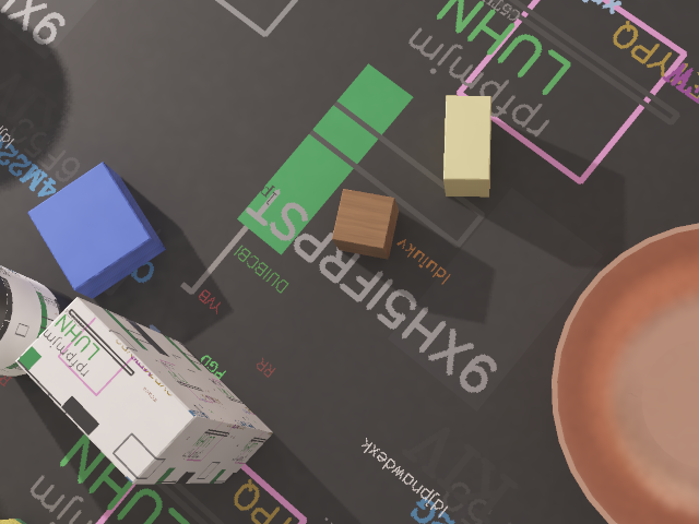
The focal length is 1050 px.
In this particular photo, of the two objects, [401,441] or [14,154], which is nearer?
[401,441]

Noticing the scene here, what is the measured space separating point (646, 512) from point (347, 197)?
9.84 inches

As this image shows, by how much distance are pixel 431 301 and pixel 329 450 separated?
111 mm

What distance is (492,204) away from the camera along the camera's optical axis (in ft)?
2.158

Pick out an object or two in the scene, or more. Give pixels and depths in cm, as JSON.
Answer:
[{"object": "box", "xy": [96, 230], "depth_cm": 65.3}, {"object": "block", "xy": [468, 145], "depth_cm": 62.7}, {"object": "cube", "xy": [365, 224], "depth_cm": 63.2}]

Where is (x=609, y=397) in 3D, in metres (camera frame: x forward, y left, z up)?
(0.615, -0.153, -0.080)

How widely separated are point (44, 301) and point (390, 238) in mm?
210

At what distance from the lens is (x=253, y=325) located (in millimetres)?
662

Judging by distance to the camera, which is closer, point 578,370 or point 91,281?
point 578,370

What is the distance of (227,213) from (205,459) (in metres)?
0.186

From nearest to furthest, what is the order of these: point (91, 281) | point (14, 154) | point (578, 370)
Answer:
point (578, 370) < point (91, 281) < point (14, 154)

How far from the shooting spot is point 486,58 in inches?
26.68

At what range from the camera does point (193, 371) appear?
0.594 m

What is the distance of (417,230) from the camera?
66.1 cm

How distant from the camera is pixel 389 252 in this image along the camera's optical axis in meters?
0.657

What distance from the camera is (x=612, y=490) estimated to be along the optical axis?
584mm

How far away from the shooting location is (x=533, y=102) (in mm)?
668

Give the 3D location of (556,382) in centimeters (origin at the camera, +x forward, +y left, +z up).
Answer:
(56.4, -11.1, -6.5)
